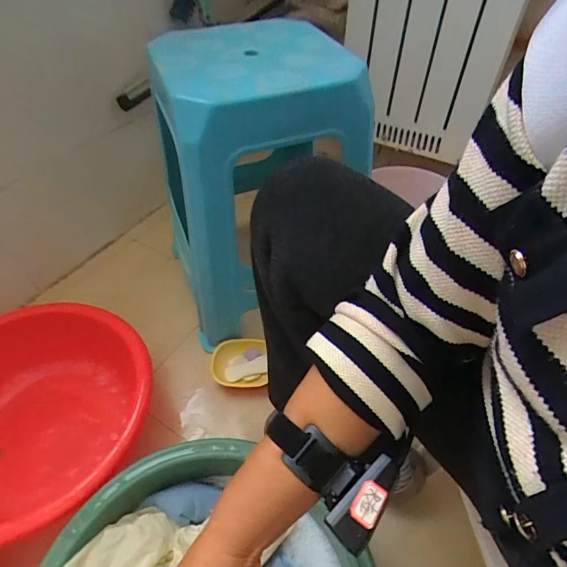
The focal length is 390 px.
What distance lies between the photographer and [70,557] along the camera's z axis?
0.45 meters

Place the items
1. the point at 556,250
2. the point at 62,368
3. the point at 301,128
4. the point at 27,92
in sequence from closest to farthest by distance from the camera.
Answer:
the point at 556,250
the point at 301,128
the point at 62,368
the point at 27,92

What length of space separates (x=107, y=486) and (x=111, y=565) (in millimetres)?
83

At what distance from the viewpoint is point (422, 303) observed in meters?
0.28

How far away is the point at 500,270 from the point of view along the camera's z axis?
0.23 metres

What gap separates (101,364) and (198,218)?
1.158 ft

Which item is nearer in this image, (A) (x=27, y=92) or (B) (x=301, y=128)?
(B) (x=301, y=128)

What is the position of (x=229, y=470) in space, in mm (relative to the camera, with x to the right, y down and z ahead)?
(-73, 251, 527)

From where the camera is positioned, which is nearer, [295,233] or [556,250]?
[556,250]

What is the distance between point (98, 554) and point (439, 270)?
492 mm

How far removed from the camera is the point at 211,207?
2.006ft

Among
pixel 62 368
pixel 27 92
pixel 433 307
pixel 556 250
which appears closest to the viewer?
pixel 556 250

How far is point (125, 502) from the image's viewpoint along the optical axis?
49.5cm

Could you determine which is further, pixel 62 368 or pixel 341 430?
pixel 62 368

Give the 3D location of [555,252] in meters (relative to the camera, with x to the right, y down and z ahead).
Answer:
(0.127, -0.015, 0.184)

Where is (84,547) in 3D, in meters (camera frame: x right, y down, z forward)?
(-0.232, 0.308, 0.457)

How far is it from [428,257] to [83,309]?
63.1cm

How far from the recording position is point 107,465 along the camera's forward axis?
1.704 ft

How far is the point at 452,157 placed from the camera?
0.95 meters

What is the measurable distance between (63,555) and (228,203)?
49.4 centimetres

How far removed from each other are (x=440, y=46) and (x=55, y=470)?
1.02m

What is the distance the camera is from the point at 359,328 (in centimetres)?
30.0

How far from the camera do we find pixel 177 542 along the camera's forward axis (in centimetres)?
47.9
